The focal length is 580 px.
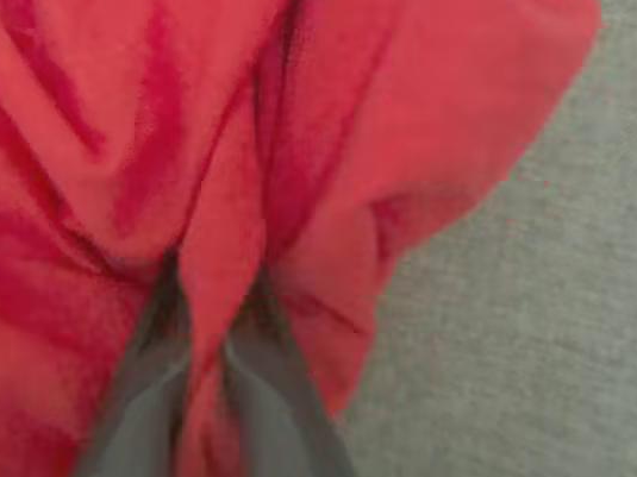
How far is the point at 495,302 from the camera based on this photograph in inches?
3.67

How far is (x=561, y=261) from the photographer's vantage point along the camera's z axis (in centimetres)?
9.6

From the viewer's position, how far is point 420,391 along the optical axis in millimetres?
89

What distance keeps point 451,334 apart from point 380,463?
0.022 m

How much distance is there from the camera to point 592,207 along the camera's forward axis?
0.099 metres

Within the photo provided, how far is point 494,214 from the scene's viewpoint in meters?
0.097

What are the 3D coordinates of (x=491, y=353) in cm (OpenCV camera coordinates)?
(2.5, 1.7, 9.1)

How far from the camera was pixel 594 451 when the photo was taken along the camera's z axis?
0.089m

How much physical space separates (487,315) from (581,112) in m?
0.038

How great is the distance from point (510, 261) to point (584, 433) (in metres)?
0.027

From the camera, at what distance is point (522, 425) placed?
0.089 m

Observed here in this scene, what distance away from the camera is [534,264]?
0.095 m

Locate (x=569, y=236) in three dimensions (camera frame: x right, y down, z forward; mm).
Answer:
(38, 0, 97)

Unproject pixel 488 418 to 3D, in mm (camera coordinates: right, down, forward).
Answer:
(24, 26, 89)

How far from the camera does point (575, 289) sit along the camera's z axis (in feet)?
0.312
